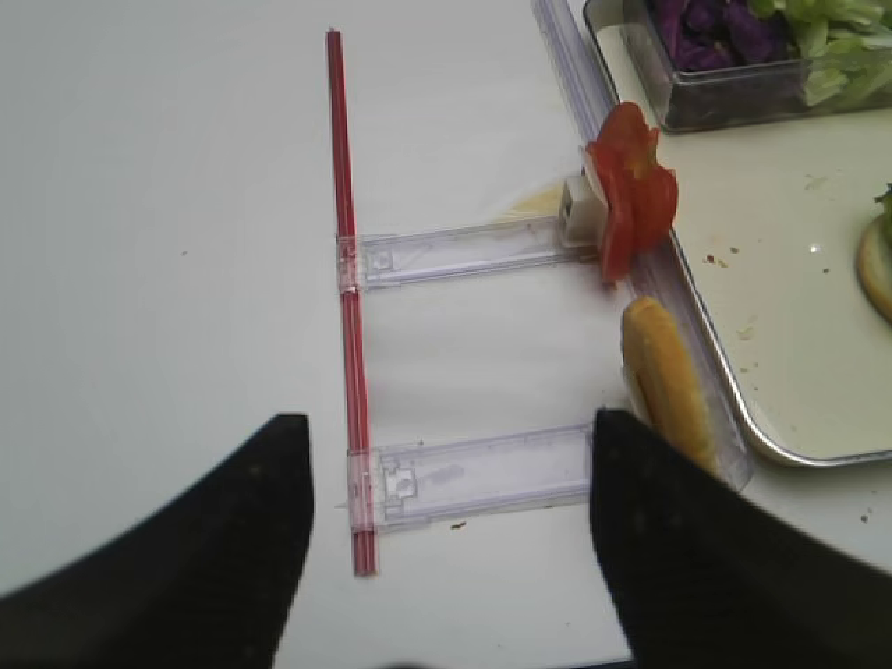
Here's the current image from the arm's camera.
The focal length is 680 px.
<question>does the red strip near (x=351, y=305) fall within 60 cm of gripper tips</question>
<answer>yes</answer>
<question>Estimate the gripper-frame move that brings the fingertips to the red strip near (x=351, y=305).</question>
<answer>left: 5.3 cm / down: 7.4 cm / forward: 26.2 cm</answer>
